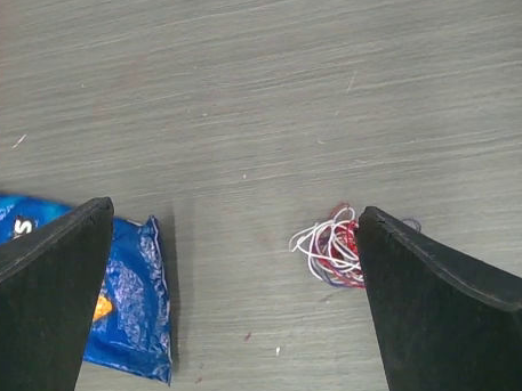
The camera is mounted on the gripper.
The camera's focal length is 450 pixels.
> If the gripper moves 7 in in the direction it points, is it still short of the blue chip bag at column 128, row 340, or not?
Nope.
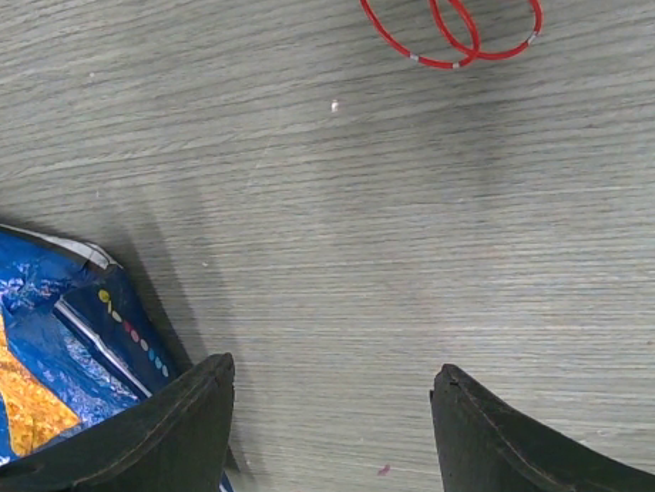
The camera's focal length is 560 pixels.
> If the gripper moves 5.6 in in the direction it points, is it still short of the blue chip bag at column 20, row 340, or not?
Nope.
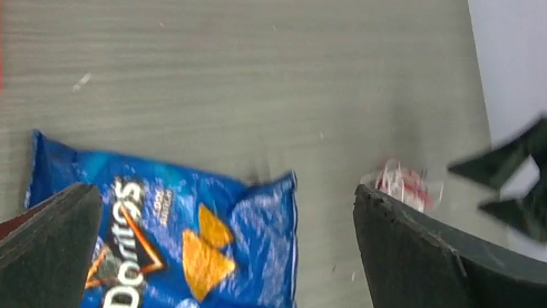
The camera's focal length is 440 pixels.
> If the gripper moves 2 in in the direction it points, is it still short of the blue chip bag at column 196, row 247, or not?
Yep.
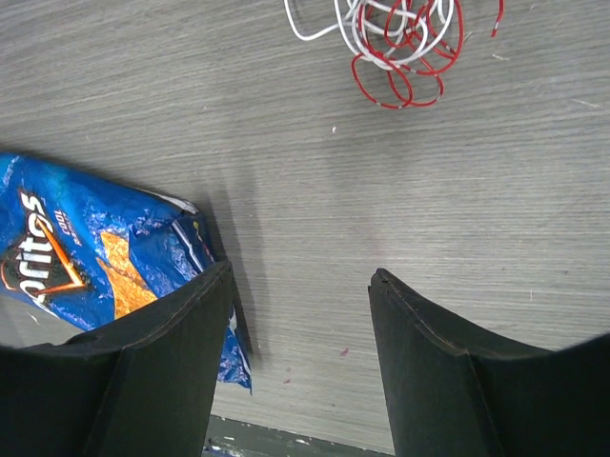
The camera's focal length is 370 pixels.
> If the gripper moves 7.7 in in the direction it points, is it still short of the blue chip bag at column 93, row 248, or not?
Nope.
